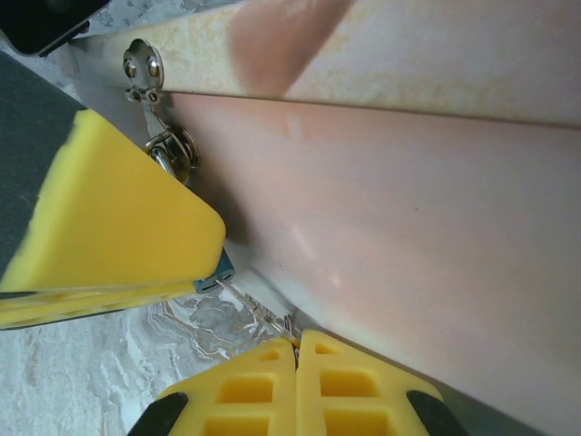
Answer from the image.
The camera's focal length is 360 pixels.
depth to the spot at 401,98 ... 5.0 cm
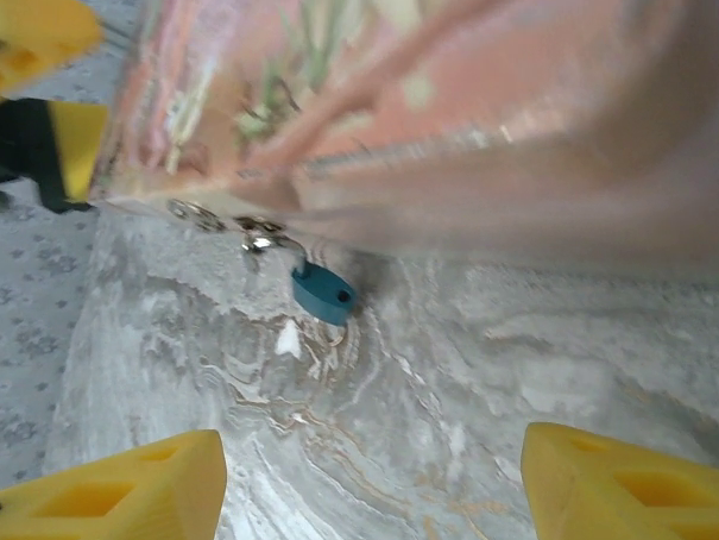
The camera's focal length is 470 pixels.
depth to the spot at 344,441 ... 17.8 cm
